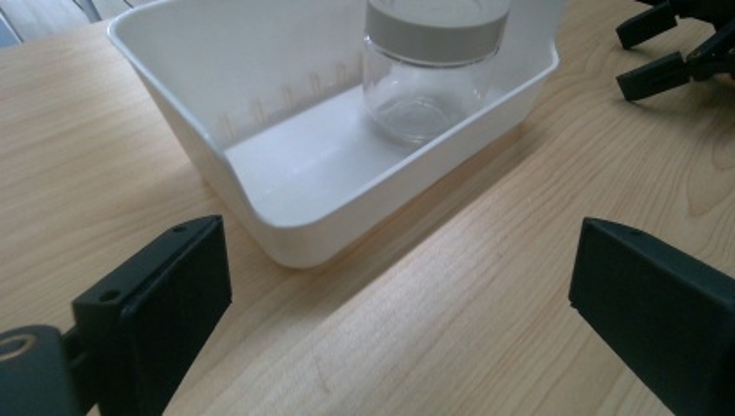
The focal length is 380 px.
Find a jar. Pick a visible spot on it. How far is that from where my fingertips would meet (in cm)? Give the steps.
Where the fingertips would meet: at (399, 233), depth ≈ 11.4 cm
Jar: at (432, 39), depth ≈ 18.6 cm
Ahead = object depth - fingertip depth = 18.6 - 11.4 = 7.2 cm
Right of the fingertips ≈ 2.2 cm
Down from the fingertips ≈ -9.1 cm
Total distance = √(ahead² + right² + down²) = √(7.2² + 2.2² + (-9.1)²) = 11.8 cm
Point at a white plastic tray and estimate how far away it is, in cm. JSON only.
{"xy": [247, 65], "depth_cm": 24.3}
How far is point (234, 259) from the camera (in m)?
0.204
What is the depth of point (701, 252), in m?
0.209
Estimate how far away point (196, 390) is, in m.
0.163
